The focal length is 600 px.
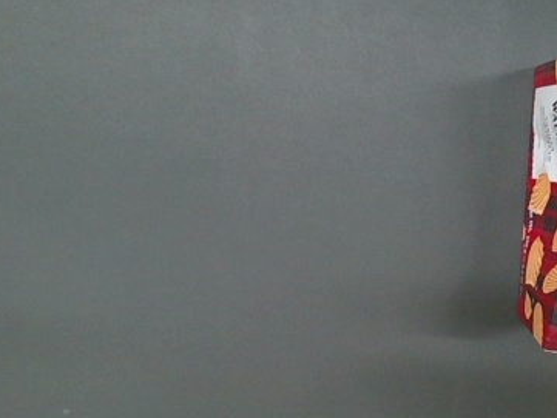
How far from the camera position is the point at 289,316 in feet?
1.799

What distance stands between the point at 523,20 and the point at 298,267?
28.2 centimetres

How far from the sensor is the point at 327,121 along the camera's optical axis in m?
0.519

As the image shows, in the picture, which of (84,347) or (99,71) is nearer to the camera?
(99,71)

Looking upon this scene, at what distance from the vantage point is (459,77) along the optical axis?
1.609 ft

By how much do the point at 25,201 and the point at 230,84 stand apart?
224 mm

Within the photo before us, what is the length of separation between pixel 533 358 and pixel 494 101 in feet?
0.753

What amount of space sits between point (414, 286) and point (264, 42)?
24.6 centimetres

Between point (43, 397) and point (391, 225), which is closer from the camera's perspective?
point (391, 225)

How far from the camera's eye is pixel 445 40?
49.0 centimetres

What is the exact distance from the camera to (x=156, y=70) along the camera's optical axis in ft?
1.799

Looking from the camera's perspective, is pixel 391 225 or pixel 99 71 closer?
pixel 391 225

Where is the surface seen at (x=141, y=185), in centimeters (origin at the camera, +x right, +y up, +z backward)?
(-12.1, 2.0, -56.5)

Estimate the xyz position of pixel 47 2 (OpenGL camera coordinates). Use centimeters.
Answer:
(-19.7, 17.7, -56.3)

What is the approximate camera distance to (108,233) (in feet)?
1.895

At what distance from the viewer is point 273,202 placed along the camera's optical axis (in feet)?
1.768

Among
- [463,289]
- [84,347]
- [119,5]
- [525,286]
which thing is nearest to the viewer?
[525,286]

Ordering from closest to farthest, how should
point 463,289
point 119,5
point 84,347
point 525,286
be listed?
point 525,286 < point 463,289 < point 119,5 < point 84,347

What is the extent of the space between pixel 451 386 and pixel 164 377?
10.74 inches

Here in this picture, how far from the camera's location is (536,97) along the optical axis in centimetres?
46.2

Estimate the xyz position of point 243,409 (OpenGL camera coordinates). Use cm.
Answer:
(-3.3, -19.2, -57.0)

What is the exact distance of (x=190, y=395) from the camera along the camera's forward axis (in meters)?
0.581

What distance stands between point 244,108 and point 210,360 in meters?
0.235
